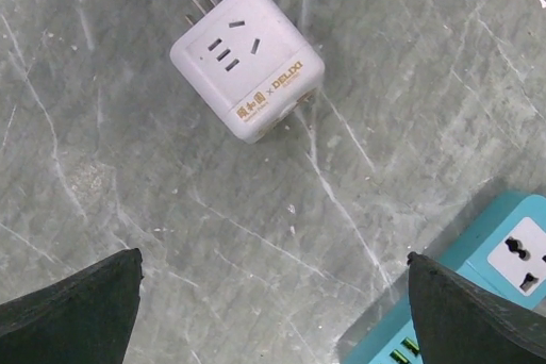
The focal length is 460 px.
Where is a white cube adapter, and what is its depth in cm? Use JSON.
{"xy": [245, 60], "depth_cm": 22.0}
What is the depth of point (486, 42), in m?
0.28
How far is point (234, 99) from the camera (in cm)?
22.1
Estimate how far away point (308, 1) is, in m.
0.27
